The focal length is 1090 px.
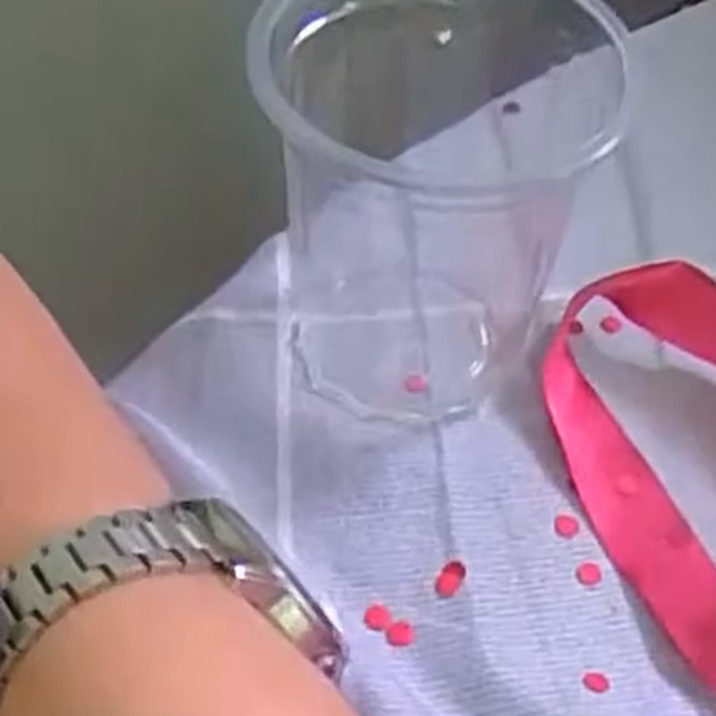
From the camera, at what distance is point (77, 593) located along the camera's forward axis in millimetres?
132

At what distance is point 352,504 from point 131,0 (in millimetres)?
154

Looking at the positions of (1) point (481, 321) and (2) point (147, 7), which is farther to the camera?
(2) point (147, 7)

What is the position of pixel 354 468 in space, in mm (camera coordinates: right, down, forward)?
(-1, 24, 238)

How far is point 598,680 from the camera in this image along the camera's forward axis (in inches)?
8.11

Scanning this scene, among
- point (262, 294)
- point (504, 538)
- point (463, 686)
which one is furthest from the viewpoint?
point (262, 294)

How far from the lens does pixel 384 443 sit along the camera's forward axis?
0.24 meters

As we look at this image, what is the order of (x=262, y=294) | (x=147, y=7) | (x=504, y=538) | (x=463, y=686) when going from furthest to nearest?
1. (x=147, y=7)
2. (x=262, y=294)
3. (x=504, y=538)
4. (x=463, y=686)

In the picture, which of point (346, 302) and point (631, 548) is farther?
point (346, 302)

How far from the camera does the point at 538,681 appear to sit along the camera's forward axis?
205 millimetres

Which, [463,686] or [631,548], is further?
[631,548]

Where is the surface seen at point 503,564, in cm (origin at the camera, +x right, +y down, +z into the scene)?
(3.1, 4.4, 22.4)

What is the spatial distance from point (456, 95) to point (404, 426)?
0.243 ft

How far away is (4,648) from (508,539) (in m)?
0.12

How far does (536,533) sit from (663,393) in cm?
5.4

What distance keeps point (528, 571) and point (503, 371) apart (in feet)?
0.18

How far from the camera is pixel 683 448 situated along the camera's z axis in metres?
0.25

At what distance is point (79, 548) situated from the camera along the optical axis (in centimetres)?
13.7

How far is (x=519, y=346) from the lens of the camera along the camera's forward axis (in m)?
0.26

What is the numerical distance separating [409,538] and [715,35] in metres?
0.21

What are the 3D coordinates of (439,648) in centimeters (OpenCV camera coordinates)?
(1.6, 5.7, 20.9)

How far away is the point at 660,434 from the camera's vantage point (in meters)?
0.25

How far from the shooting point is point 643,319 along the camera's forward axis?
0.864 ft
